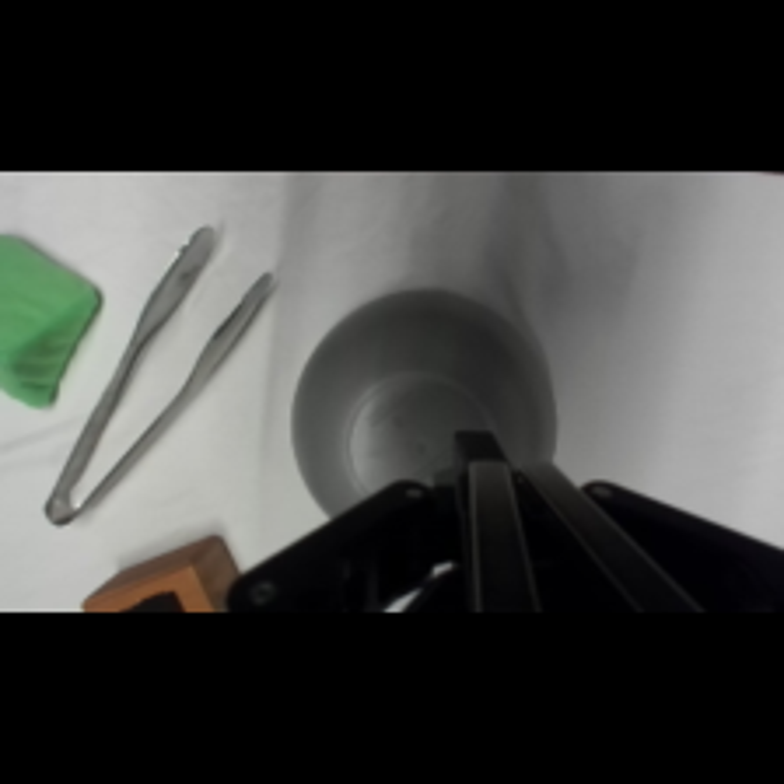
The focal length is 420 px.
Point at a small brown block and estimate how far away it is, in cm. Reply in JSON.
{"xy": [201, 575], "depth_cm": 27.4}
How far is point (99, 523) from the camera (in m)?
0.310
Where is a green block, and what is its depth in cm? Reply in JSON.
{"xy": [47, 309], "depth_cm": 26.3}
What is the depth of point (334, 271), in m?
0.273
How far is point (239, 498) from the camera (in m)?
0.299
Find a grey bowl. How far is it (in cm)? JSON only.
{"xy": [386, 397], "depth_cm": 22.7}
